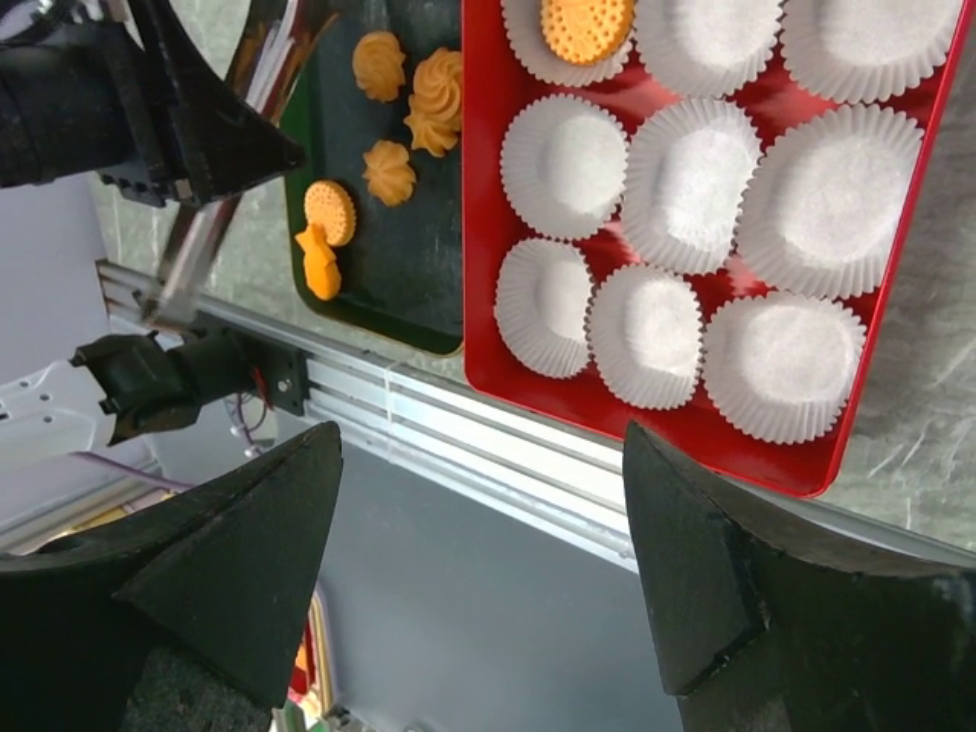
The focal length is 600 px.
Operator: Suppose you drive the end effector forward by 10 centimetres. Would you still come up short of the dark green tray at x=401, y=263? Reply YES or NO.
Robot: YES
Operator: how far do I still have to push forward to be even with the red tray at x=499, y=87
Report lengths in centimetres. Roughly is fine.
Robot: That'd be 23 centimetres.
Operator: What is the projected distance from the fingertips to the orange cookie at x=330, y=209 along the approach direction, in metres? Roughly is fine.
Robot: Something like 0.29 metres.
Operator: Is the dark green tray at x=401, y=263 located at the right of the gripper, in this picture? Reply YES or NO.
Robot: NO
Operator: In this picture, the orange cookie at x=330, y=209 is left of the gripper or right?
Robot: Left, as far as I can tell.
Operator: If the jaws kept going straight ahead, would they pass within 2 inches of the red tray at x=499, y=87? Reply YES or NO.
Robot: YES
